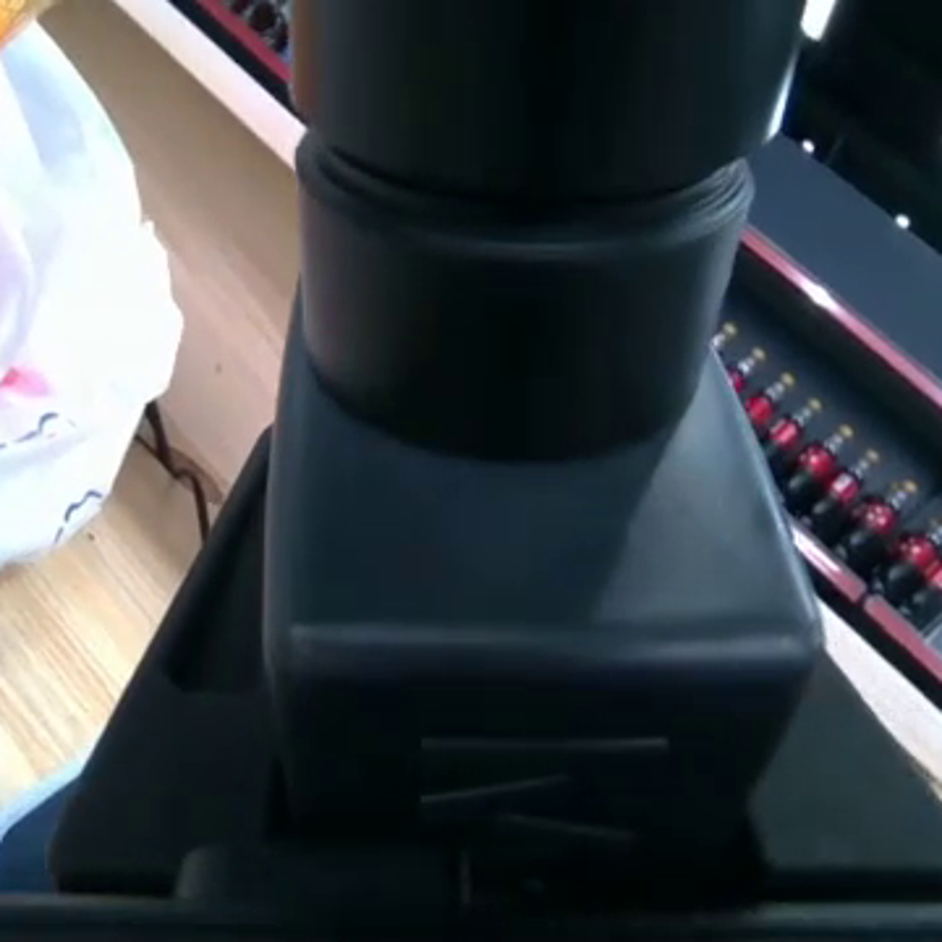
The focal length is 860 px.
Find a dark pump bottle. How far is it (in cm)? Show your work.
Pixel: (862, 548)
Endpoints: (852, 566), (893, 490)
Size in the image = √((893 − 852)² + (566 − 490)²) = 86 px
True size ≈ 17.7 cm
Depth = focal length × true size ÷ size in the image = 860 × 17.7 ÷ 86 = 177.0 cm
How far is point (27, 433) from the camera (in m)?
0.278
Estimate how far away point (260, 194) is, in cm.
50.5
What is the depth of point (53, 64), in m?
0.319
